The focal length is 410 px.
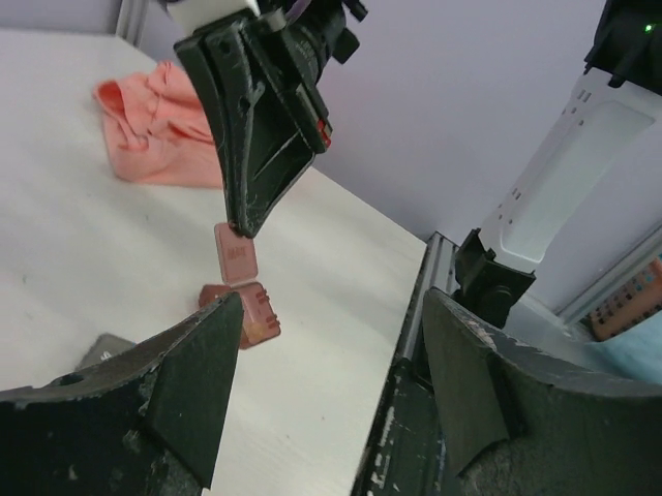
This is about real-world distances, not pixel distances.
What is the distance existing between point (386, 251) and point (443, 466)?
33.3cm

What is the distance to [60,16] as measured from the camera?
675mm

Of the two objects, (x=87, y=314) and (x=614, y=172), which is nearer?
(x=87, y=314)

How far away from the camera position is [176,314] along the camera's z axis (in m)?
0.357

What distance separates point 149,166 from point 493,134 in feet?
1.801

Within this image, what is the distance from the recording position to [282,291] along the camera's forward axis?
449 mm

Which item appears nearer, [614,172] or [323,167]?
[614,172]

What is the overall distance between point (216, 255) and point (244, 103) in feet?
0.757

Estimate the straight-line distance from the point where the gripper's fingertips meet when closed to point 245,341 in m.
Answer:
0.116

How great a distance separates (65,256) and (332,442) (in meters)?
0.279

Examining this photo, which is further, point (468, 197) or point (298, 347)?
point (468, 197)

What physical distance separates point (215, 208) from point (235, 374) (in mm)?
234

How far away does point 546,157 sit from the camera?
0.378 m

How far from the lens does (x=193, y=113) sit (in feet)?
1.928

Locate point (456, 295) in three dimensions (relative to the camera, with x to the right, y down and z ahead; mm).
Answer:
(141, 56, 478)

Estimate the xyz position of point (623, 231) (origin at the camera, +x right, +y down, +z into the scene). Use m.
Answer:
(0.497, -0.027, 0.693)

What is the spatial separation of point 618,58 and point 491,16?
13.80 inches

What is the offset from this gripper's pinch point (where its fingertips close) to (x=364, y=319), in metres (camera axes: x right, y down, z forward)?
(0.035, 0.067, 0.335)

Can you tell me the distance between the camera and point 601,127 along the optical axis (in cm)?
34.3

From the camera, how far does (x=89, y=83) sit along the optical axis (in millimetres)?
576

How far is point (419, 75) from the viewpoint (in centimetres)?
68.6

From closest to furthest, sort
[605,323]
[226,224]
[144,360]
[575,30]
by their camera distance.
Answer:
[144,360] < [226,224] < [575,30] < [605,323]

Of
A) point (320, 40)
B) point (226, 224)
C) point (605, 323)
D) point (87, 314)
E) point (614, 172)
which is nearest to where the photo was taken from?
point (226, 224)

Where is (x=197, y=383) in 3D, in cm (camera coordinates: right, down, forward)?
(-3.4, 3.4, 9.9)

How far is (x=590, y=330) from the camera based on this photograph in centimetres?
79.5

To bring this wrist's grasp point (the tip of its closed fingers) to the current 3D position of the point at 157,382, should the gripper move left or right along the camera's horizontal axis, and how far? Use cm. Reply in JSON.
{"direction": "left", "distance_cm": 3.2}

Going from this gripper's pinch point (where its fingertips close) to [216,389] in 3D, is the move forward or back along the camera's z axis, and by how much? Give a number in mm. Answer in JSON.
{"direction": "back", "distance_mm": 35}
